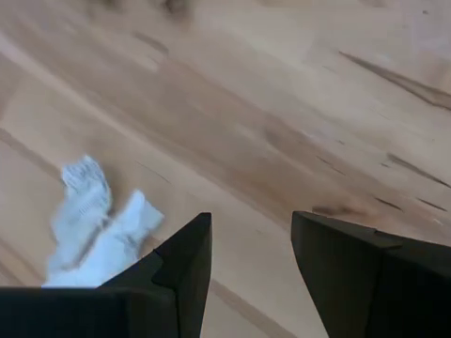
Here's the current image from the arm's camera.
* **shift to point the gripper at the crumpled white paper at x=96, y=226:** Left by 9.1 centimetres, down by 4.5 centimetres.
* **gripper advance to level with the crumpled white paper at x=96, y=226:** 7.2 centimetres.
